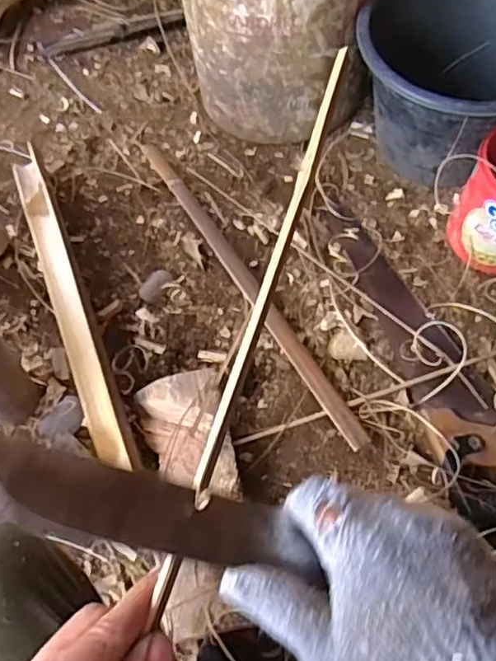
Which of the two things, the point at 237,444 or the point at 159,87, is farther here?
the point at 159,87

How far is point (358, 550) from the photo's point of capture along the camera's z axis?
11.26 inches

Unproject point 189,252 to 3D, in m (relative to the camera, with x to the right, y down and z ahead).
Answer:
(-0.083, -0.110, 0.880)

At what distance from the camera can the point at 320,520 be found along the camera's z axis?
304 mm

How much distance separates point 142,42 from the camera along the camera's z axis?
1100mm

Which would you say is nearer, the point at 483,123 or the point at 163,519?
the point at 163,519

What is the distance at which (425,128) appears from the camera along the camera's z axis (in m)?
0.806

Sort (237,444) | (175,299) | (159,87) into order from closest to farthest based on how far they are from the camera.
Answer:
(237,444), (175,299), (159,87)

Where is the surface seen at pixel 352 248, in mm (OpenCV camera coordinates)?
(150, -117, 877)

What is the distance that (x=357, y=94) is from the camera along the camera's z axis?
97.2cm

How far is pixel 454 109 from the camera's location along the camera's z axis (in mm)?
747

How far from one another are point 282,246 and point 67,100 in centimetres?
83.4

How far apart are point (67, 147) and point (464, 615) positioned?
912 millimetres

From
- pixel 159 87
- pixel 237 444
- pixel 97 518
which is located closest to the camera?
pixel 97 518

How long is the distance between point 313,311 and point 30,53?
69.7 cm

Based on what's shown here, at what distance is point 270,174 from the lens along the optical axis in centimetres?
94.4

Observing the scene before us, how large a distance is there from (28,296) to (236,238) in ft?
0.979

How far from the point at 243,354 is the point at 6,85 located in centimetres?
93.8

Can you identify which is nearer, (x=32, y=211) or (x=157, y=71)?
(x=32, y=211)

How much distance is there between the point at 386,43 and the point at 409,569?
843mm

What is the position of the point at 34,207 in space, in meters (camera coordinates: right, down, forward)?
(-0.305, -0.175, 0.894)

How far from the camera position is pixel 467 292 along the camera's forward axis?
840 millimetres

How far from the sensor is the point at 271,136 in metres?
0.955
